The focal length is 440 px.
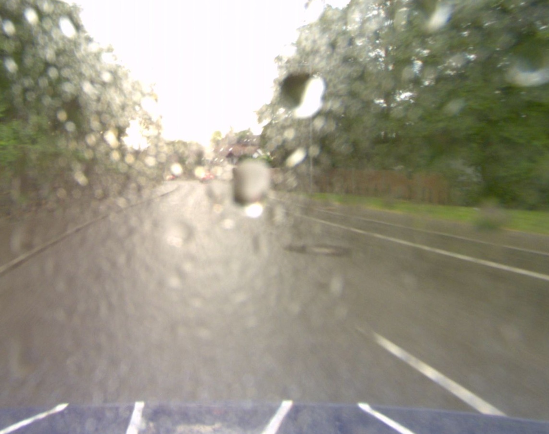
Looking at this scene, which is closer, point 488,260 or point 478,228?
point 488,260

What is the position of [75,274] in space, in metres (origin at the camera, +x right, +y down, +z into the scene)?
(-3.42, 1.02, 7.00)

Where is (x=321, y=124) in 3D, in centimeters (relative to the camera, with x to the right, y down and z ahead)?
(304, -706, 3552)

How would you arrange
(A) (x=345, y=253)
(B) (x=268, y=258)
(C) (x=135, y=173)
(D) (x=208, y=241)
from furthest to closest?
(C) (x=135, y=173) > (D) (x=208, y=241) > (A) (x=345, y=253) > (B) (x=268, y=258)

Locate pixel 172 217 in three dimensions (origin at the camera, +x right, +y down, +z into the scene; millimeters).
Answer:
(-4484, 74, 18537)

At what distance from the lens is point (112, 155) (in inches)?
1222

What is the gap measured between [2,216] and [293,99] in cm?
2820

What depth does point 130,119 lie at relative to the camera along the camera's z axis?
56.4 metres

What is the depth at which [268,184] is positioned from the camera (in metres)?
49.6

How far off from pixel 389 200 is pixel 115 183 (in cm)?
1804

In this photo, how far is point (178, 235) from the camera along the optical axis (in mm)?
12991

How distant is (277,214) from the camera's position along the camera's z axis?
21.3 meters

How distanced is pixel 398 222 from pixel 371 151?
19.2 m

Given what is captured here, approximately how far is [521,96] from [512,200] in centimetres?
387

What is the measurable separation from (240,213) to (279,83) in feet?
79.2

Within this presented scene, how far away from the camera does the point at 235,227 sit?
51.2 feet

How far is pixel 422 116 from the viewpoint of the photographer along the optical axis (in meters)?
19.1

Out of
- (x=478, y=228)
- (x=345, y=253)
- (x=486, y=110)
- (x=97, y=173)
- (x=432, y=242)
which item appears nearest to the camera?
(x=345, y=253)

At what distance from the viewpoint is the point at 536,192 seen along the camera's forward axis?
1910 centimetres

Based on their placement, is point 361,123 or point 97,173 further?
point 361,123

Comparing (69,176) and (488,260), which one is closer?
(488,260)

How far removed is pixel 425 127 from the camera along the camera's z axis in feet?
62.7

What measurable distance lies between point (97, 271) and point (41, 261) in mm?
1525
